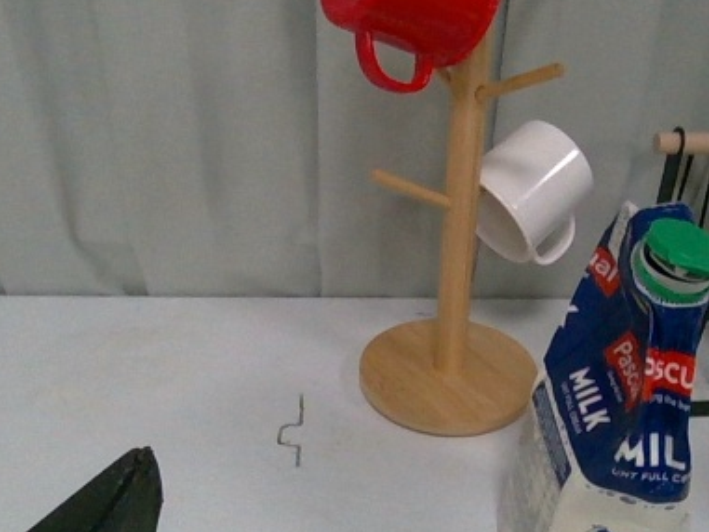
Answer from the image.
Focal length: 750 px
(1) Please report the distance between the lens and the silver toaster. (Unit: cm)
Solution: No silver toaster in this image.
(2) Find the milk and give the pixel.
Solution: (615, 438)
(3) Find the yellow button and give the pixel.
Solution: No yellow button in this image.
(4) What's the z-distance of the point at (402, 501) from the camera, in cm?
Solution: 43.6
